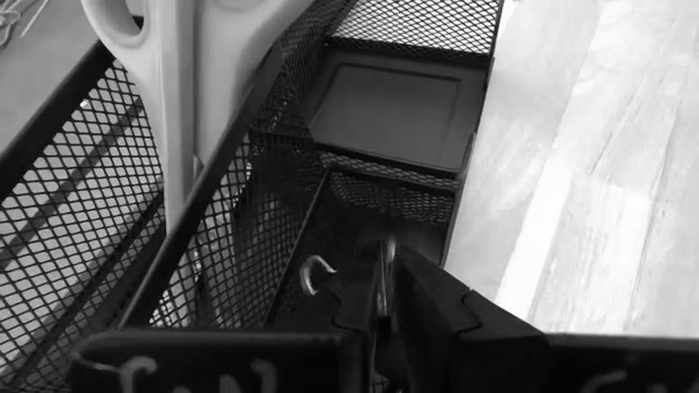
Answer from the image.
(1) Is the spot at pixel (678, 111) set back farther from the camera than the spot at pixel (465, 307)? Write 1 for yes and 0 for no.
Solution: 1
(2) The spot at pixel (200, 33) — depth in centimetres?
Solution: 9.1
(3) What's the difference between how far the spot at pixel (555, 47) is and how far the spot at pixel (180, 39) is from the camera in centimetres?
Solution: 11.4
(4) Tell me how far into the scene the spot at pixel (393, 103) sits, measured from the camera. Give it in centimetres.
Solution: 20.1
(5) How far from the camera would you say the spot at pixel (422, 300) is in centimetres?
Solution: 7.5
